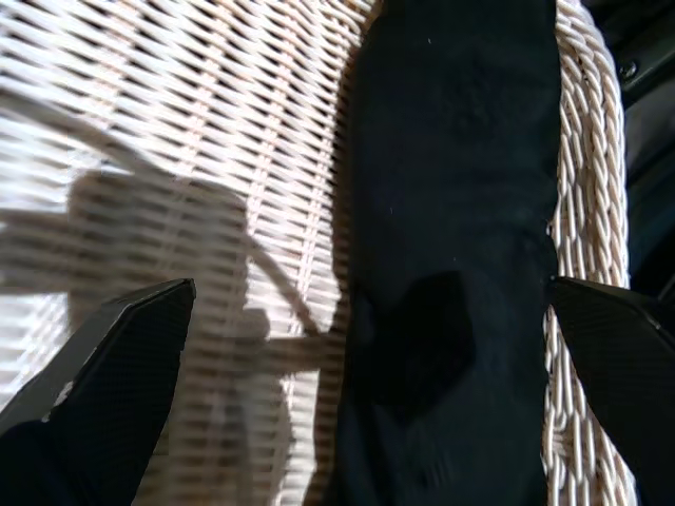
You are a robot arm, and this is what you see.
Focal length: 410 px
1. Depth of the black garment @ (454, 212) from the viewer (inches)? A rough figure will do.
Somewhere near 5 in.
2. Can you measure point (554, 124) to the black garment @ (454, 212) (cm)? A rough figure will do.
I'd say 6 cm.
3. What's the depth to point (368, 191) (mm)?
143 mm.
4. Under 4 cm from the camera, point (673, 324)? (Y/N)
N
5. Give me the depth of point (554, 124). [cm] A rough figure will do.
Maybe 15 cm.
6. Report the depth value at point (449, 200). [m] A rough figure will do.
Around 0.14 m.
